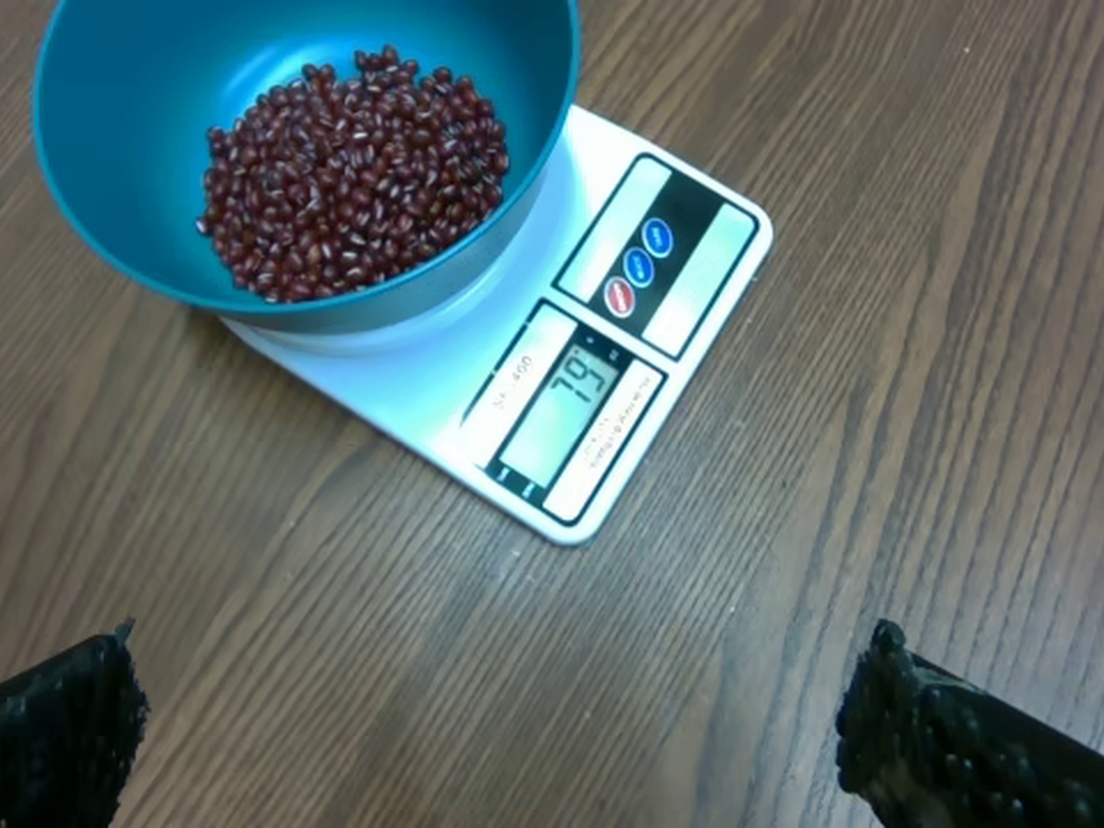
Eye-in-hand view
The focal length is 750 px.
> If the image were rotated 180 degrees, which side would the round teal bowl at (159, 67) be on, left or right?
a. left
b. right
b.
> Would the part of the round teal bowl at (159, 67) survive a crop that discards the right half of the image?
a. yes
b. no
a.
